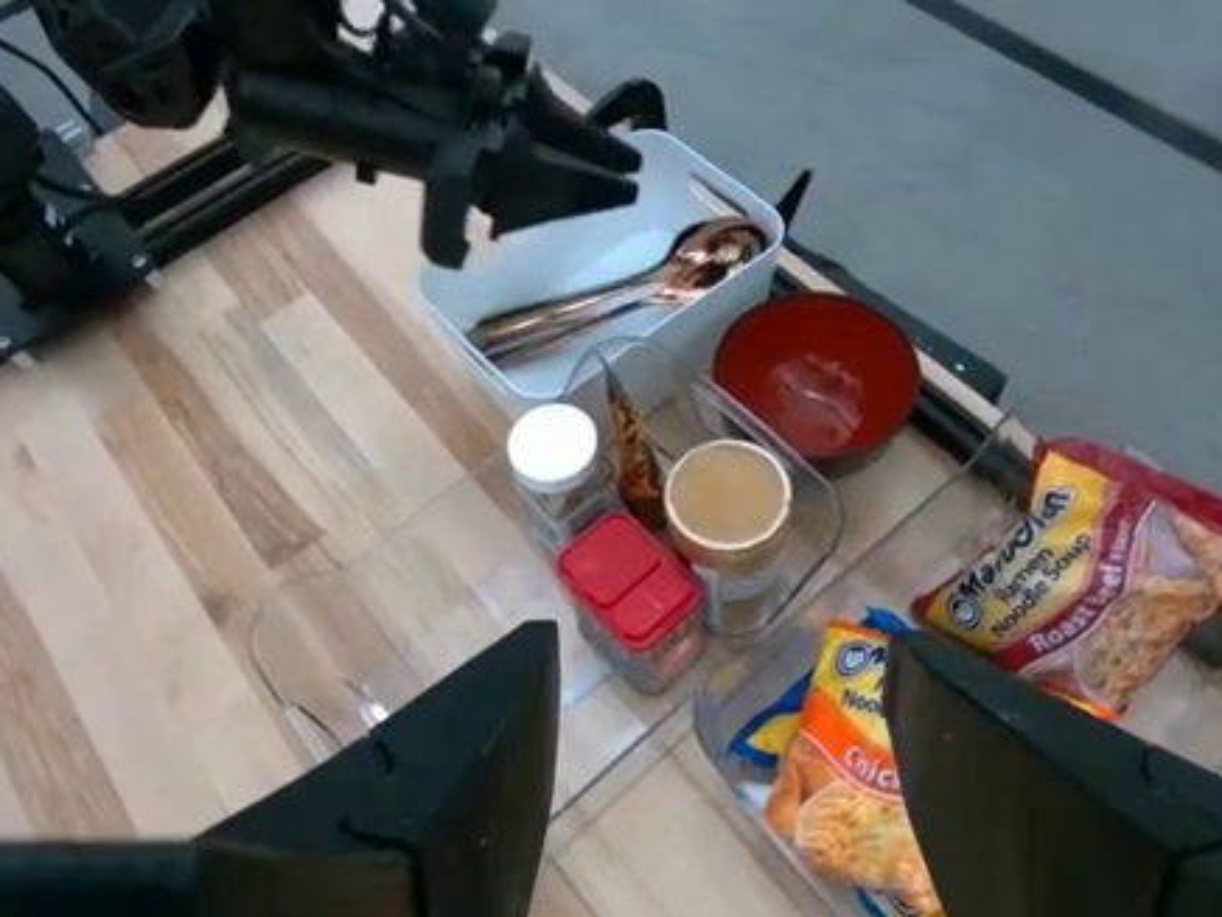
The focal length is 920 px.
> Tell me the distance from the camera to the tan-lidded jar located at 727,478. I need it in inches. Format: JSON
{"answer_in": 16.9}
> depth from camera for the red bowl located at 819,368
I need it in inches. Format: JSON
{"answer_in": 21.3}
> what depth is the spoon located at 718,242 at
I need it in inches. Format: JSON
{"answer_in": 21.7}
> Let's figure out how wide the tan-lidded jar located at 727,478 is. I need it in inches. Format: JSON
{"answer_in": 2.1}
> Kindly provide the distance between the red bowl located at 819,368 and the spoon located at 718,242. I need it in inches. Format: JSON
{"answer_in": 3.9}
